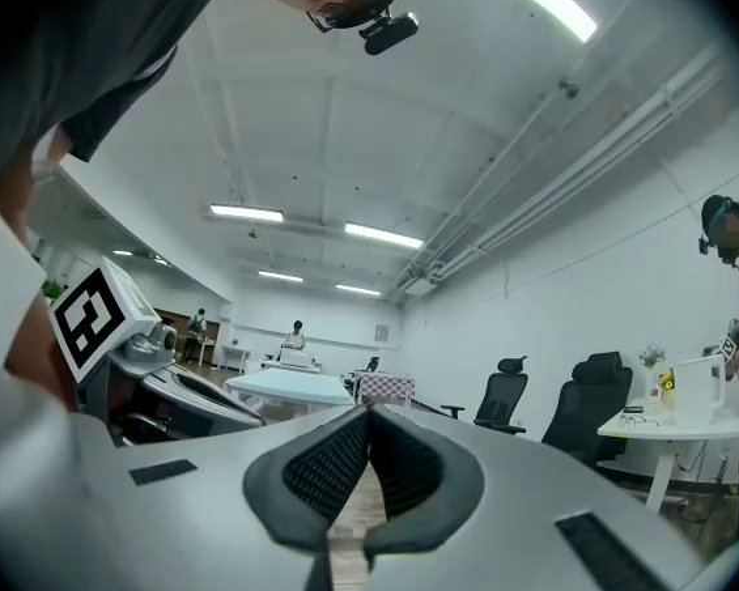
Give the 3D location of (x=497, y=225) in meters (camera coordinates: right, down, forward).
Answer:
(1.687, -0.945, 2.283)

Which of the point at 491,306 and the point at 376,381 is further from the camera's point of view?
the point at 376,381

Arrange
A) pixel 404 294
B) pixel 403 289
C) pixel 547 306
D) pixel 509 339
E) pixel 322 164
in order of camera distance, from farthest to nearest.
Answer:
pixel 404 294 → pixel 403 289 → pixel 322 164 → pixel 509 339 → pixel 547 306

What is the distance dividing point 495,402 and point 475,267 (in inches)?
104.27

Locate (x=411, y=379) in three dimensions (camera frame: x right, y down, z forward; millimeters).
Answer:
(760, 1525, 3339)

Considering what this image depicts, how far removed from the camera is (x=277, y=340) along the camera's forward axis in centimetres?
553.8

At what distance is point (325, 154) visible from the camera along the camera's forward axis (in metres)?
2.553

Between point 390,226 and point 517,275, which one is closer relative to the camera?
point 517,275

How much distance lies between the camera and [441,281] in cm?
461.0

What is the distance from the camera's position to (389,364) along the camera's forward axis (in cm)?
583.1

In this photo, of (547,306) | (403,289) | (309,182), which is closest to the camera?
(547,306)

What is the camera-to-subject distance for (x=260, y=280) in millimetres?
5848

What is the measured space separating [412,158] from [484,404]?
3177mm

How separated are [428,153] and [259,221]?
132.92 inches

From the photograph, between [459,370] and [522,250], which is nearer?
[522,250]

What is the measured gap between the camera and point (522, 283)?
2371 mm

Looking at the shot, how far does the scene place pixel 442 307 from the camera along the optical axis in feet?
14.245

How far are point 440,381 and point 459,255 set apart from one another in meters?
2.566

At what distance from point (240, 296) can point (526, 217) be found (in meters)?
7.054

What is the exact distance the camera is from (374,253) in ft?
15.006

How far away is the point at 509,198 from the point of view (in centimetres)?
247.2

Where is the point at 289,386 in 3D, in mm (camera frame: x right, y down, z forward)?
(-568, 639, 1258)

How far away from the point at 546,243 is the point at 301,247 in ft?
15.909
